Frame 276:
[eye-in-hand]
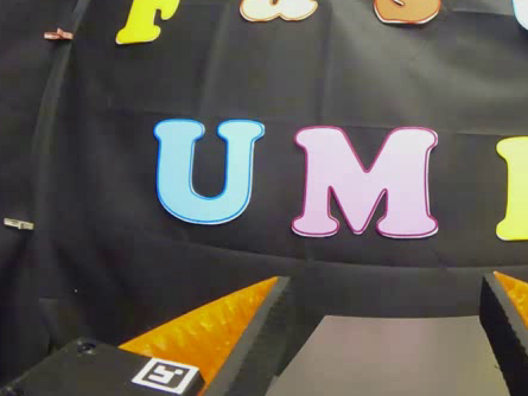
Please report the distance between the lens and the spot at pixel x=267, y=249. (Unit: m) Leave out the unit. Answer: 0.988
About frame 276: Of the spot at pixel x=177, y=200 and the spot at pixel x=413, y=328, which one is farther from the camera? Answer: spot at pixel x=177, y=200
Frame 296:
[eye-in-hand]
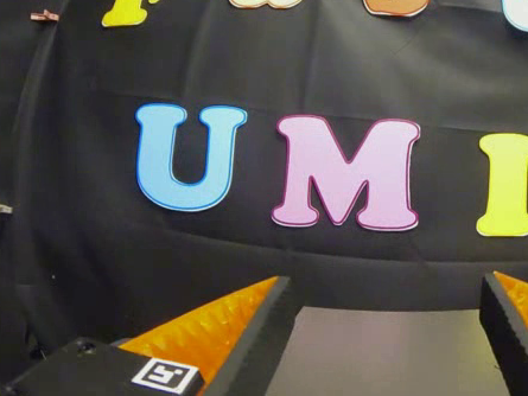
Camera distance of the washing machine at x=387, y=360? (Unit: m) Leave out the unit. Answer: 0.415
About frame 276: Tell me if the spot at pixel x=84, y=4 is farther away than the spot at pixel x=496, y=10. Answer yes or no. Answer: yes
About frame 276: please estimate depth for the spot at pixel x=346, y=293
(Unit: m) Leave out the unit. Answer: 0.927
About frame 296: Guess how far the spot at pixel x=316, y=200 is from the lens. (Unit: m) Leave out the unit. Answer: 0.953
